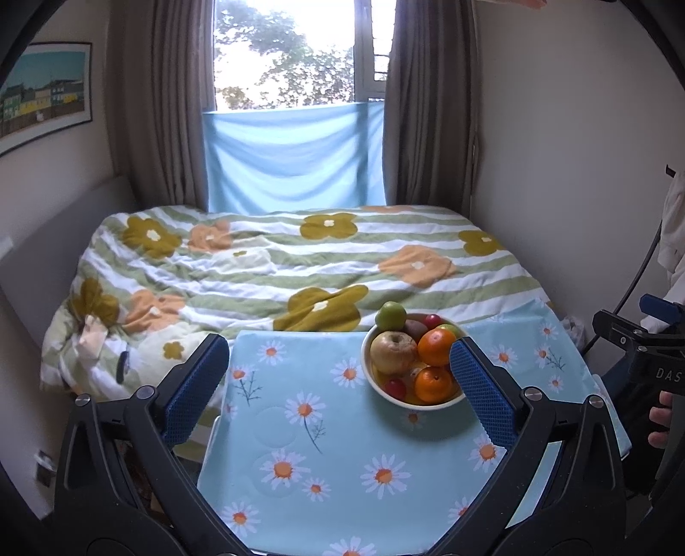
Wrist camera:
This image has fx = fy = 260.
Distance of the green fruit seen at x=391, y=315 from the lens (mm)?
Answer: Looks like 409 mm.
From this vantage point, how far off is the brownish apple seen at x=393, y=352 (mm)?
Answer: The depth is 357 mm.
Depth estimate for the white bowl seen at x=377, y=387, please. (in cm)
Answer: The depth is 34.2 cm.
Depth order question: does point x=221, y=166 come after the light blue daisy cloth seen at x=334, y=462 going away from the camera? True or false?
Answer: True.
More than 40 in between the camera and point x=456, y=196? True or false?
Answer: True.
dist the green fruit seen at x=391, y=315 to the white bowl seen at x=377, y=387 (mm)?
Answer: About 118 mm.
